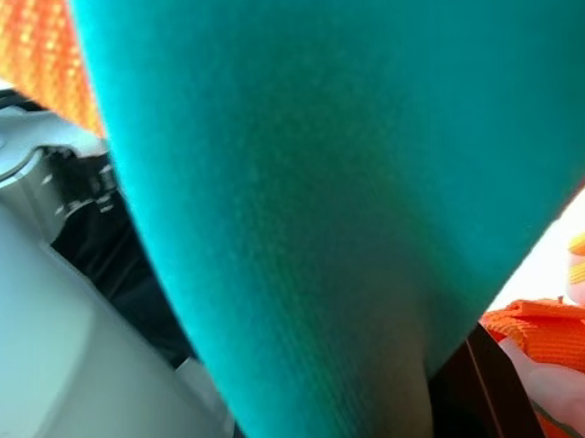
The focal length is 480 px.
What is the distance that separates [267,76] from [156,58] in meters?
0.010

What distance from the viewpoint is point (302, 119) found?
0.160 ft

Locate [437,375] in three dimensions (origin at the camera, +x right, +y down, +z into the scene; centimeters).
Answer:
(2.0, 2.1, 6.3)

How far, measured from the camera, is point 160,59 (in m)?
0.044

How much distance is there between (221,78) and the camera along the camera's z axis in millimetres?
46

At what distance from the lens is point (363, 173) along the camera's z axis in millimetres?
52

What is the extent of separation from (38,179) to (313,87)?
0.292 metres

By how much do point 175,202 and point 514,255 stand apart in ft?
0.137

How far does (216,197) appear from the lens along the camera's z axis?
0.048 meters

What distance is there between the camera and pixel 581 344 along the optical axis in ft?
0.367

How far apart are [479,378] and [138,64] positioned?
0.057m

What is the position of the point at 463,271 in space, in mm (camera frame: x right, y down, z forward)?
(22, 7, 59)

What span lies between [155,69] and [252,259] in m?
0.020

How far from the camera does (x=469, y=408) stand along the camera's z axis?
0.060 meters

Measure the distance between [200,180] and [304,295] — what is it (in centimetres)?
1.6

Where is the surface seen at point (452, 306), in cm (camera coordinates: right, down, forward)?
(2.1, 1.1, 6.0)

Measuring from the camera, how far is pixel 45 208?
0.981 ft

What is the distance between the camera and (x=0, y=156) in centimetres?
29.0
